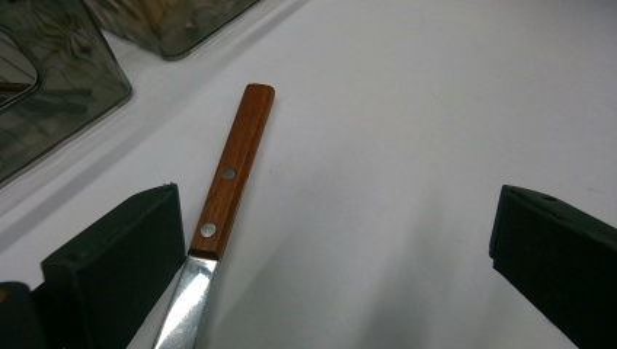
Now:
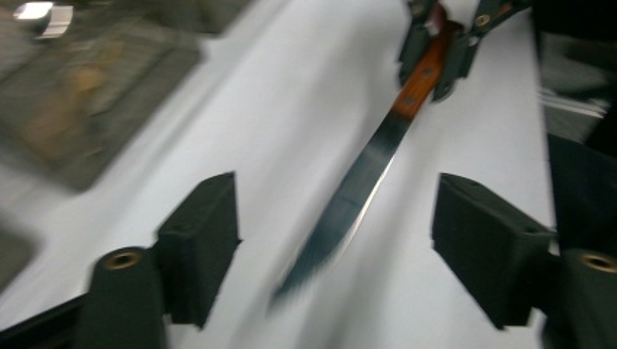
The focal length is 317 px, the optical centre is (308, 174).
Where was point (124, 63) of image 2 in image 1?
out of view
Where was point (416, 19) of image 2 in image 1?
moved
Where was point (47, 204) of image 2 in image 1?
[151, 63]
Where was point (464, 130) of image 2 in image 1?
[577, 70]
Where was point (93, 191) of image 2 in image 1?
[192, 60]
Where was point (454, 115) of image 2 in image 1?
[566, 56]
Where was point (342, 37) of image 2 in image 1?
out of view
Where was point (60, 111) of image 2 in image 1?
out of view
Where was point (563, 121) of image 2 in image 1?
out of view
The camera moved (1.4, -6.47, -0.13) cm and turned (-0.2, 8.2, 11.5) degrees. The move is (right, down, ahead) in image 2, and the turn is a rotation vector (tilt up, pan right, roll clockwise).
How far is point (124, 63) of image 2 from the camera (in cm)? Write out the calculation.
Same point in image 1: out of view, so can't triangulate
Estimated depth ≈ 19.3 cm
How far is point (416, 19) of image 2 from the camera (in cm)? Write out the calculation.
Same point in image 1: it moved, so can't triangulate
Estimated depth ≈ 20.3 cm
